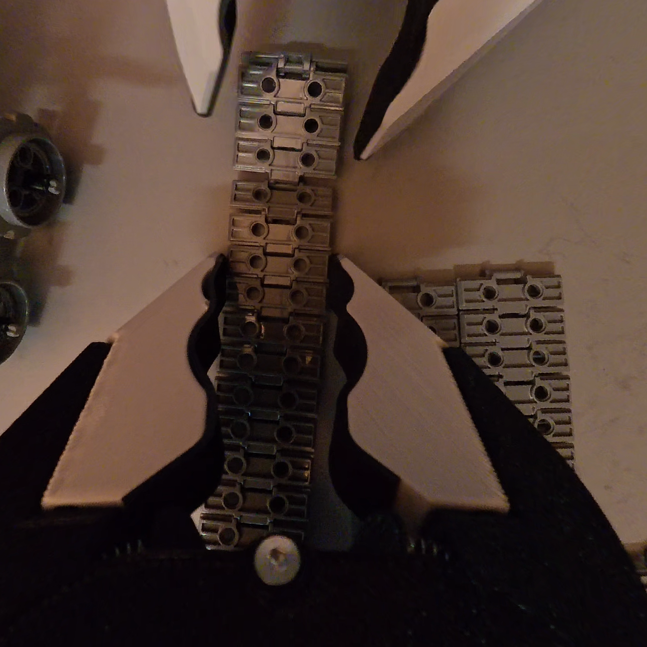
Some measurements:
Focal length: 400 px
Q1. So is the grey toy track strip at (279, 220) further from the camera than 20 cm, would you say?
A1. No

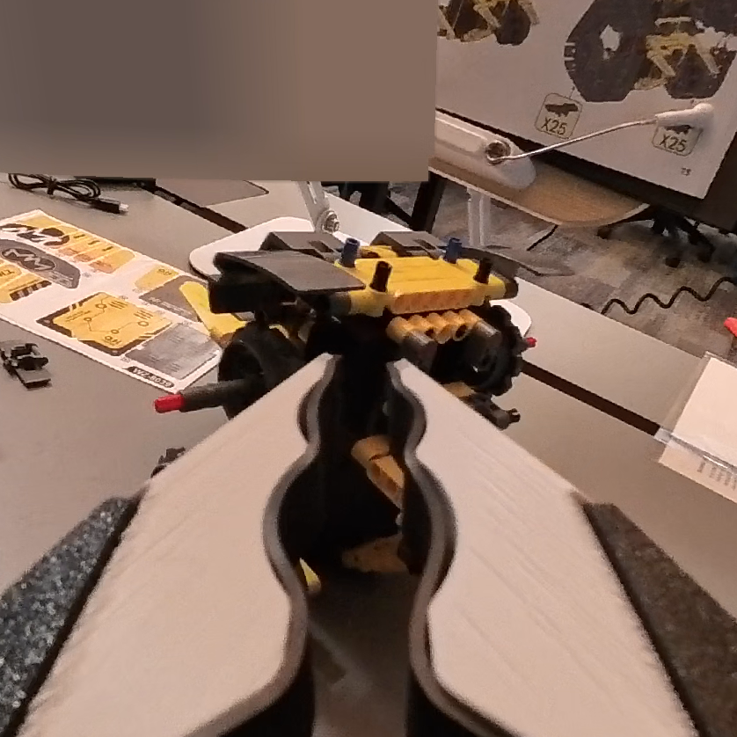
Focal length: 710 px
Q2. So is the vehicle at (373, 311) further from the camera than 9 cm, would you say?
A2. Yes

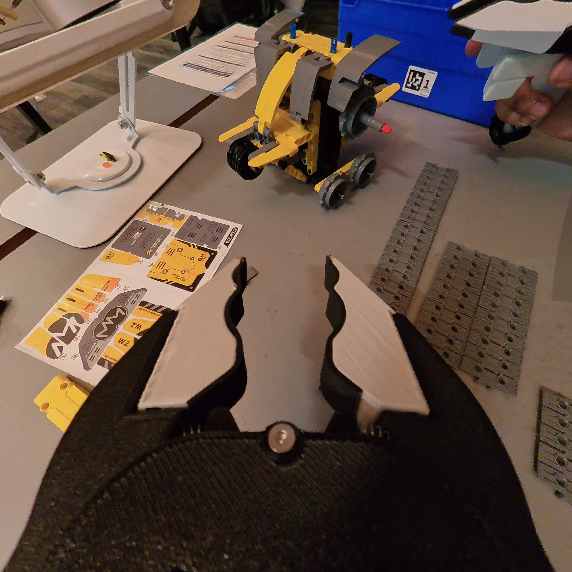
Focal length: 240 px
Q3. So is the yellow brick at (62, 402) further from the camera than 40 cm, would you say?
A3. No

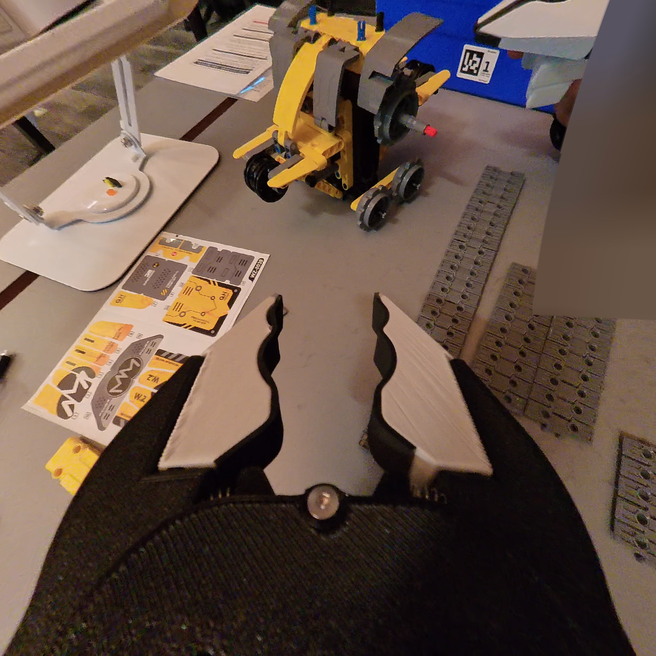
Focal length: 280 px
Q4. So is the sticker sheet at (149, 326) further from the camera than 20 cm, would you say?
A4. Yes

